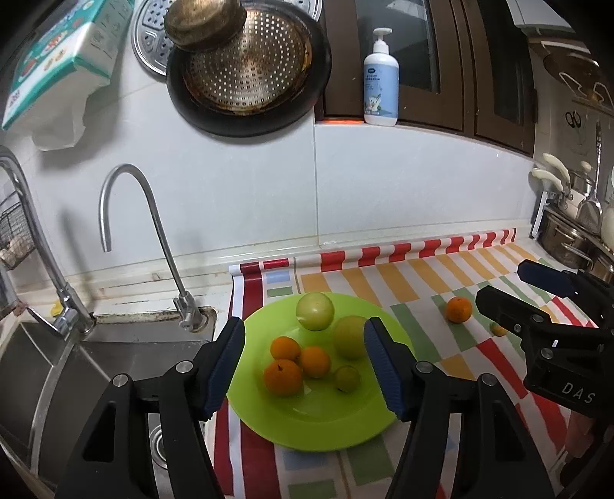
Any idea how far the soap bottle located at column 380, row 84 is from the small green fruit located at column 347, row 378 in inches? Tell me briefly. Roughly 16.3 inches.
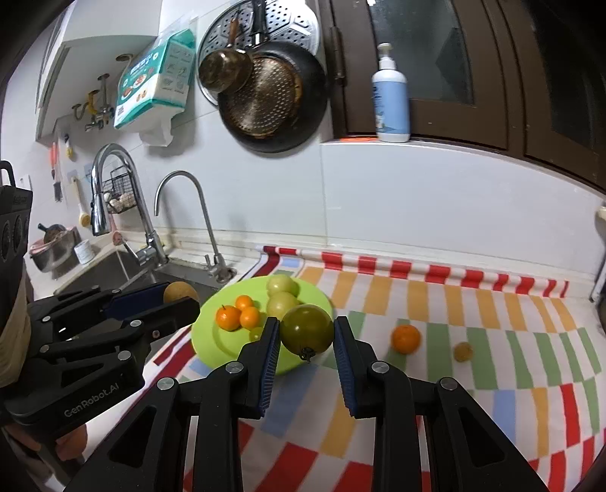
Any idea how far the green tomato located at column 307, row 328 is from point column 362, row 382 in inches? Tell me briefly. Roughly 1.7 inches.
